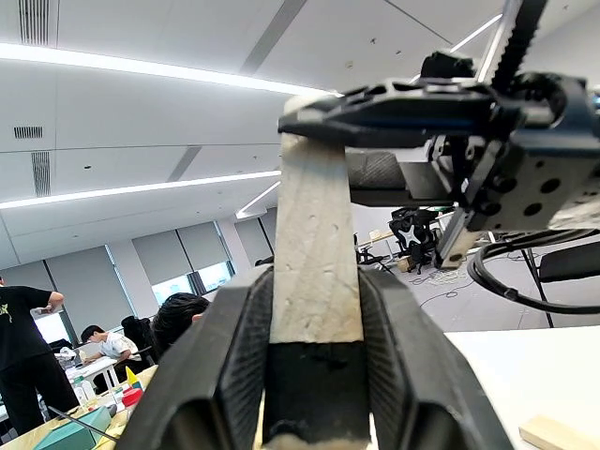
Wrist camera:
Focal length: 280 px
Q1. Farther one, the pale wooden leg at [316, 235] or the spot at pixel [502, 54]?
A1. spot at pixel [502, 54]

Q2. Find the real distance, not the image one, between the spot at pixel [502, 54] and the pale wooden leg at [316, 235]. (Unit: inches) A rough figure will do. Leave out the unit.
A2. 5

Q3. Checking: how far is the spot at pixel [547, 82] from my camera right now? (Unit: inches) A rough figure will do. Leave out the unit.
A3. 5

Q4. Please determine whether the spot at pixel [295, 297] is closer to the camera than the spot at pixel [314, 153].
A4. yes

Q5. Estimate depth: the spot at pixel [512, 419]. (Unit: inches) A rough figure will do. Leave out the unit.
A5. 16

Q6. Tell me the distance between the camera and the spot at pixel [408, 123]. (Unit: inches) A rough figure will do. Leave out the unit.
A6. 5

Q7. Find the distance between the spot at pixel [522, 404] and the camera. (Unit: inches) A rough figure will do. Leave out the unit.
A7. 16

